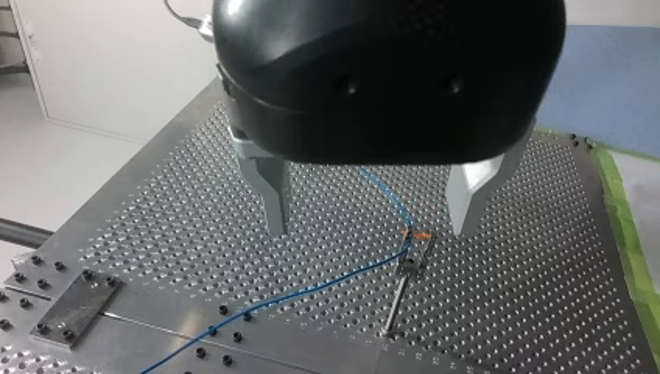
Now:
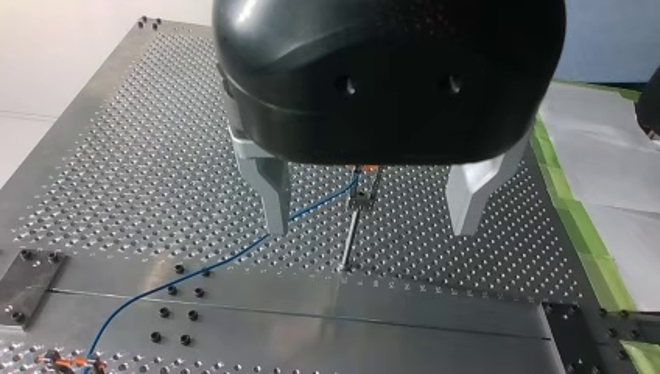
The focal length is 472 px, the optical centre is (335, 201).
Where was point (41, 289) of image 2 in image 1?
[93, 311]
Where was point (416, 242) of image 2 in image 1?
[469, 317]
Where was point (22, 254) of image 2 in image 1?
[83, 274]
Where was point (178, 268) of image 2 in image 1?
[222, 309]
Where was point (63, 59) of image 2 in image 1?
[162, 91]
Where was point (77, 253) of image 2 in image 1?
[132, 280]
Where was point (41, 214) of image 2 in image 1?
[108, 237]
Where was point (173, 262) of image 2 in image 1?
[218, 302]
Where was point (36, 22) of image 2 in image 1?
[143, 56]
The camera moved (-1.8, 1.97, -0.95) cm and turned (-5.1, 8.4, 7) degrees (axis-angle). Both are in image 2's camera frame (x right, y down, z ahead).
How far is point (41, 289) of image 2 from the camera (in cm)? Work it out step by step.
In image 1: (93, 311)
Lens distortion: small
With the camera's turn undone = (93, 311) rotated by (5.1, -8.4, -7) degrees = (19, 310)
Parallax in x = 19 - 41 = -22 px
Pixels from centre = 19 - 335 = -316 px
Depth = (focal length * move right - pixels from centre * move ahead) / parallax = (472 * (-1.8) - (-316) * (-0.95)) / (-22) = (-849.6 - 300.2) / (-22) = -1149.8 / (-22) = 52.3 cm
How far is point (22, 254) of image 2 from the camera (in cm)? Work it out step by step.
In image 1: (83, 274)
Lens distortion: small
With the camera's turn undone = (83, 274) rotated by (5.1, -8.4, -7) degrees = (0, 273)
Parallax in x = 0 - 22 = -22 px
Pixels from centre = 0 - 335 = -335 px
Depth = (focal length * move right - pixels from centre * move ahead) / parallax = (472 * (-1.8) - (-335) * (-0.95)) / (-22) = (-849.6 - 318.25) / (-22) = -1167.85 / (-22) = 53.1 cm
